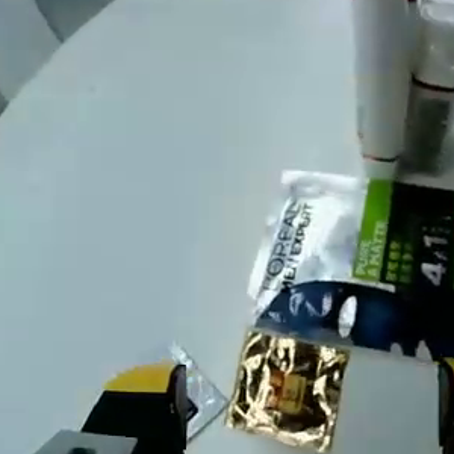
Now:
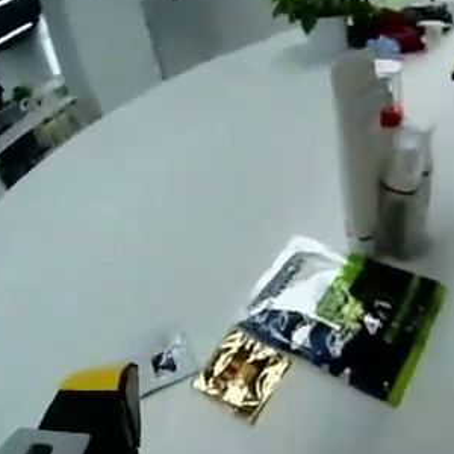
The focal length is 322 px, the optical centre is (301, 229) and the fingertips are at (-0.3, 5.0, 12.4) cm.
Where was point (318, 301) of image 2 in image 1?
[353, 258]
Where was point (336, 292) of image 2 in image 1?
[373, 239]
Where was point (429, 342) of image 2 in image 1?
out of view
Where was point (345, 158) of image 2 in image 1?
[377, 44]
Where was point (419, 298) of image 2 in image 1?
out of view
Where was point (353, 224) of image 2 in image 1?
[376, 141]
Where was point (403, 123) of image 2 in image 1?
out of view
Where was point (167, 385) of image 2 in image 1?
[196, 433]
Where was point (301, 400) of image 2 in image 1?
[379, 400]
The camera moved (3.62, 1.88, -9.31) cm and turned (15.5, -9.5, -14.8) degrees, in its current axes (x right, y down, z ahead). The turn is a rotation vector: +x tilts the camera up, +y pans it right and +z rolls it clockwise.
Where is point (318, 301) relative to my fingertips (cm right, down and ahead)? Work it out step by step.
Same point in image 1: (353, 258)
Lens distortion: small
With the camera's turn undone = (353, 258) rotated by (-15.5, 9.5, 14.8) degrees = (393, 374)
Shift in x = 393 - 318 = 75 px
Pixels from centre = 393 - 301 = 92 px
Depth = (focal length * move right - pixels from centre * move ahead) / shift = (322 * 3.62 - 92 * (-9.31)) / 75 = (1165.64 - (-856.52)) / 75 = 2022.16 / 75 = 27.0 cm
Right of the camera = (x - centre x) * depth / focal length = (318 - 301) * 27.0 / 322 = 1.4 cm
Down from the camera = (y - centre y) * depth / focal length = (301 - 229) * 27.0 / 322 = 6.0 cm
Offset = (right, down, depth) - fingertips = (1.4, 6.0, 27.0) - (-0.3, 5.0, 12.4) = (1.7, 1.0, 14.6) cm
Between the fingers? no
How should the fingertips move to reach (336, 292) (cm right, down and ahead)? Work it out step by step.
Same point in image 1: (373, 239)
Lens distortion: small
With the camera's turn undone = (373, 239) rotated by (-15.5, 9.5, 14.8) degrees = (420, 359)
Shift in x = 420 - 336 = 84 px
Pixels from centre = 420 - 301 = 119 px
Depth = (focal length * move right - pixels from centre * move ahead) / shift = (322 * 3.62 - 119 * (-9.31)) / 84 = (1165.64 - (-1107.89)) / 84 = 2273.53 / 84 = 27.1 cm
Right of the camera = (x - centre x) * depth / focal length = (336 - 301) * 27.1 / 322 = 2.9 cm
Down from the camera = (y - centre y) * depth / focal length = (292 - 229) * 27.1 / 322 = 5.3 cm
Offset = (right, down, depth) - fingertips = (2.9, 5.3, 27.1) - (-0.3, 5.0, 12.4) = (3.2, 0.3, 14.7) cm
Between the fingers? no
